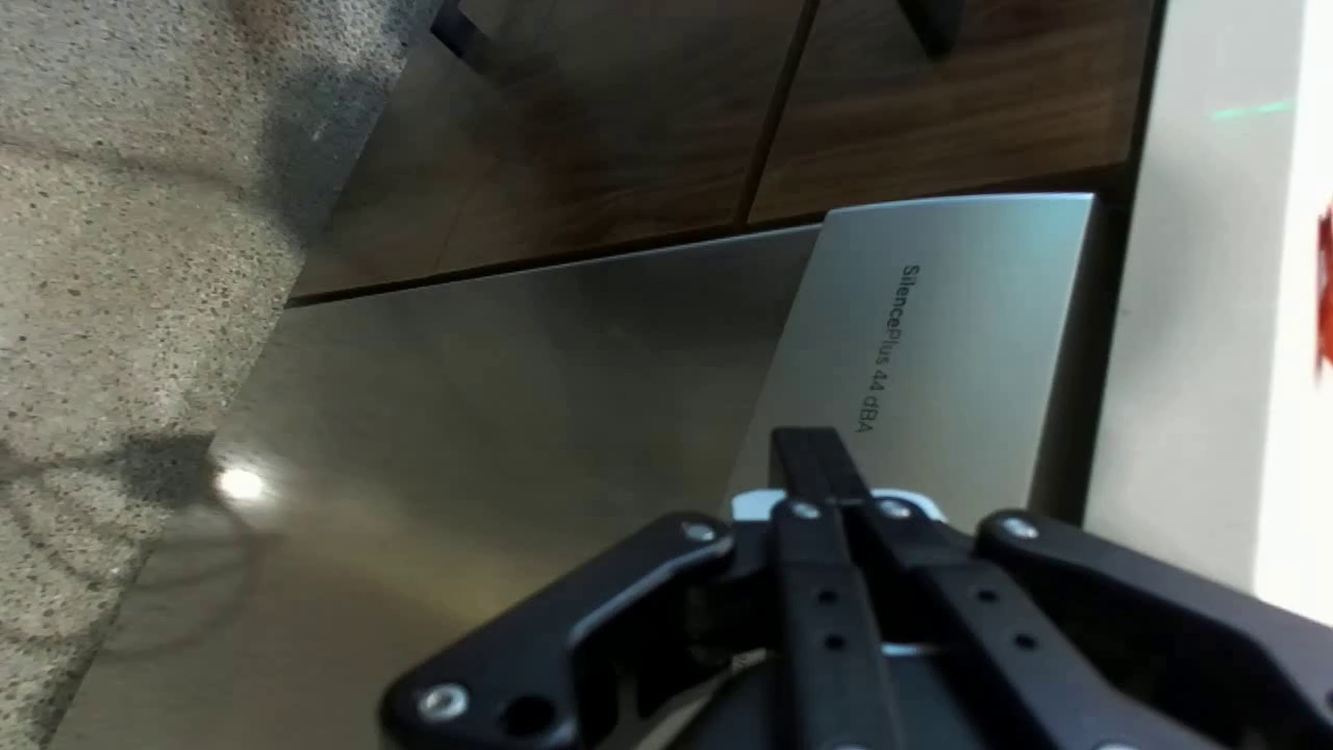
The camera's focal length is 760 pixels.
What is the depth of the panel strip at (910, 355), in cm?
23.9
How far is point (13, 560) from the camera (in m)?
0.673
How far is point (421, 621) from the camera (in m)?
0.360
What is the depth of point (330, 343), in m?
0.619
